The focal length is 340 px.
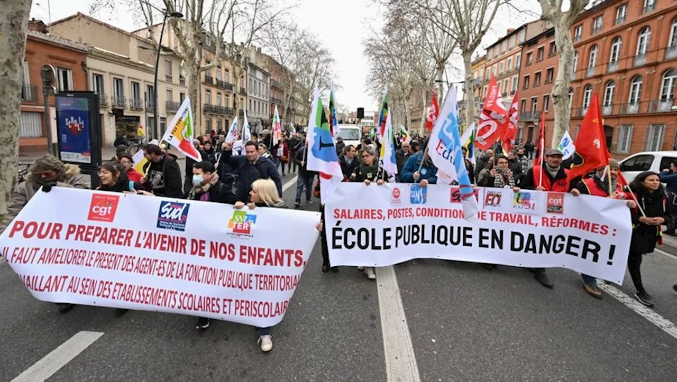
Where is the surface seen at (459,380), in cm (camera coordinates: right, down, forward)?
(88, 138, 250)

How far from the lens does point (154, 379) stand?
7.93 ft

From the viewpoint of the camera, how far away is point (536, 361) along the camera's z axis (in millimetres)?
2748

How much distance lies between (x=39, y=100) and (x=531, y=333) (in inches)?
1102

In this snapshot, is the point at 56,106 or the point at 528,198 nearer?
the point at 528,198

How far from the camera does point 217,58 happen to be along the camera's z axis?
21.4 meters

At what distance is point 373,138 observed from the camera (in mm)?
18453

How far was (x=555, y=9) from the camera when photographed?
1091 centimetres

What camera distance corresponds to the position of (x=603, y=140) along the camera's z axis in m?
4.04

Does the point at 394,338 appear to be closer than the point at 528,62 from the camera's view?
Yes

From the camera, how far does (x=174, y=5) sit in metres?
17.9

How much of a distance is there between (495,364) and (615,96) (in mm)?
36045

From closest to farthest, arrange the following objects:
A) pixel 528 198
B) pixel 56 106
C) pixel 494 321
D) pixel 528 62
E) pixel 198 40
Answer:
pixel 494 321, pixel 528 198, pixel 56 106, pixel 198 40, pixel 528 62

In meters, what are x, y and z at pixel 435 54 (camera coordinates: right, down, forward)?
(7.23, -10.23, 25.62)

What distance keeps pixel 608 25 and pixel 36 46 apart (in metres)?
43.3

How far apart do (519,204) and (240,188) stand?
12.3 ft

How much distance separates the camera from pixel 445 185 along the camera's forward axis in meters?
4.68

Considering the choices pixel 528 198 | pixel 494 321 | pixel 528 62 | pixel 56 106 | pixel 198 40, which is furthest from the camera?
pixel 528 62

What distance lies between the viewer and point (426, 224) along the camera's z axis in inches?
183

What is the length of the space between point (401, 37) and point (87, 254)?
86.4 feet

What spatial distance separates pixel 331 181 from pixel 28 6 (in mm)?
5537

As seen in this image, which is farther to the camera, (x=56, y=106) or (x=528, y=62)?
(x=528, y=62)

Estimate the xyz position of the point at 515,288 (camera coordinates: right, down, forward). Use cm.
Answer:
(212, 116, 409)
